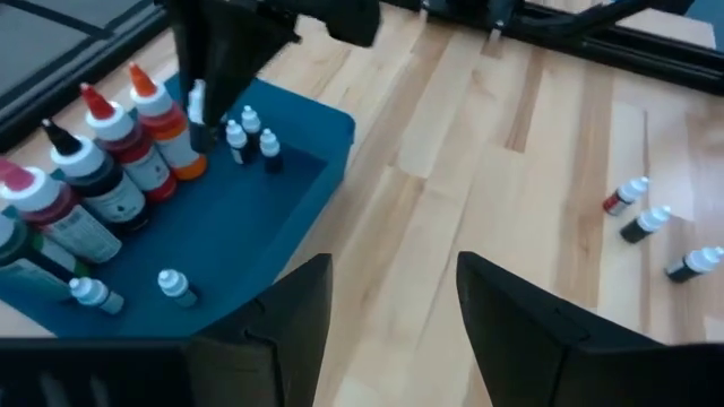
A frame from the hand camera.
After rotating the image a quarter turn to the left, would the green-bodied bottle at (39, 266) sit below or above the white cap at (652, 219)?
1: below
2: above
1: below
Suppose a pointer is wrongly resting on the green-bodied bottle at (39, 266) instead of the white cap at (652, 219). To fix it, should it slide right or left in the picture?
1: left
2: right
2: right
